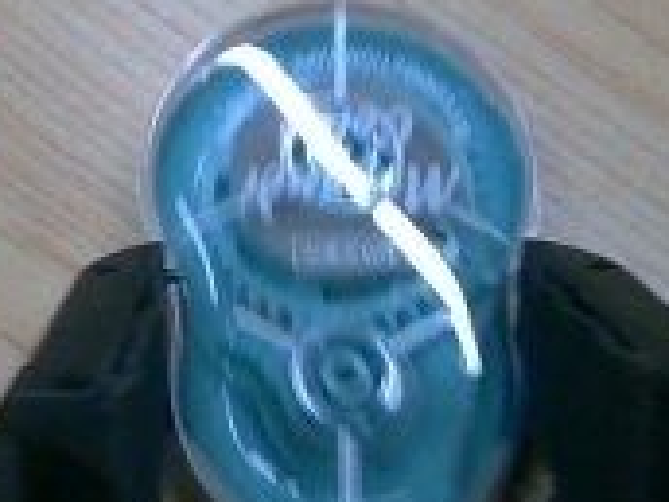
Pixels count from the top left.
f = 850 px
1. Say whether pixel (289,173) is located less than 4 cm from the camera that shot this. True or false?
false
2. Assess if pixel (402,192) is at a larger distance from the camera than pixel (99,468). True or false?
true
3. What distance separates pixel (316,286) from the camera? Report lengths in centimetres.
roughly 8.8 cm
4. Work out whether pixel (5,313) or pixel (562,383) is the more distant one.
pixel (5,313)
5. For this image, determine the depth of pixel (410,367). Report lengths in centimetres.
roughly 8.7 cm
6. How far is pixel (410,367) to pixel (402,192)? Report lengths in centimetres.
roughly 1.9 cm
